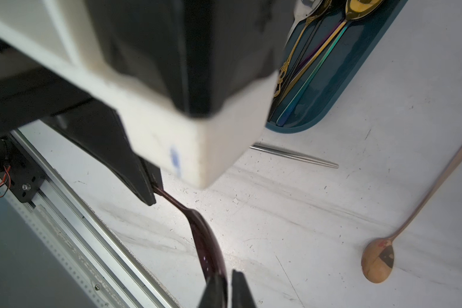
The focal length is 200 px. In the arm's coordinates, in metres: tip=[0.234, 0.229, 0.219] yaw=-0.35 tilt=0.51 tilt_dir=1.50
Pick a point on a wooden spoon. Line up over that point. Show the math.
Wooden spoon: at (377, 264)
Going straight down, the gripper lands at: (247, 210)
Error right in the picture ≈ 0.164 m
Error up in the picture ≈ -0.054 m
Picture right, in the arm's axes = (cos(yaw), sin(yaw)) = (cos(-0.35), sin(-0.35)) = (0.939, -0.343)
Picture up, in the arm's axes = (-sin(yaw), cos(yaw)) = (0.343, 0.939)
Move = error right × picture right + error up × picture up = 0.164 × (0.939, -0.343) + (-0.054) × (0.343, 0.939) = (0.135, -0.107) m
New position = tip + move = (0.234, 0.229) + (0.135, -0.107) = (0.369, 0.122) m
Distance to move = √(0.135² + (-0.107)²) = 0.172 m
Lined up to begin with (within 0.02 m)? 0.172 ≥ 0.02, so no
